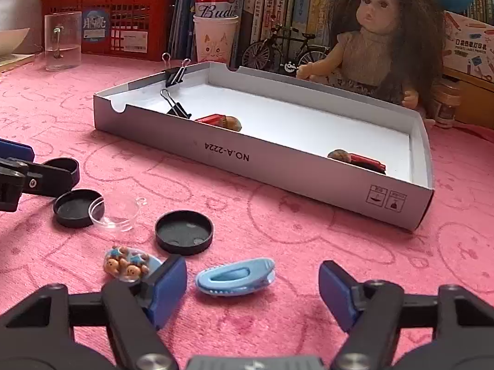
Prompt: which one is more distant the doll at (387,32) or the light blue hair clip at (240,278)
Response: The doll.

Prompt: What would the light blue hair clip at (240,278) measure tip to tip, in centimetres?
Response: 3.9 cm.

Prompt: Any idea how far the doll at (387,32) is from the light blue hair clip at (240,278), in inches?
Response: 16.7 in.

